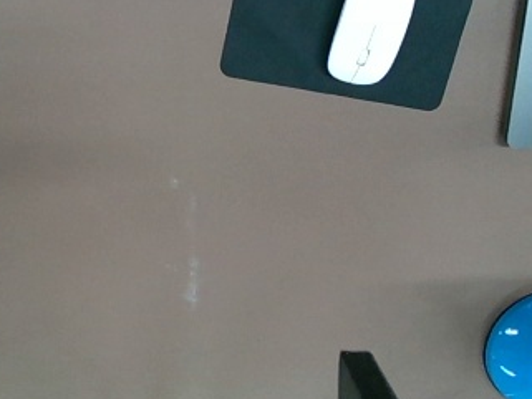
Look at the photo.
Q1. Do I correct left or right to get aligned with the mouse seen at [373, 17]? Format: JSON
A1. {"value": "right"}

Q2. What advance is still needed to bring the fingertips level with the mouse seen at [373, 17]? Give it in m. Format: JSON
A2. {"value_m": 0.388}

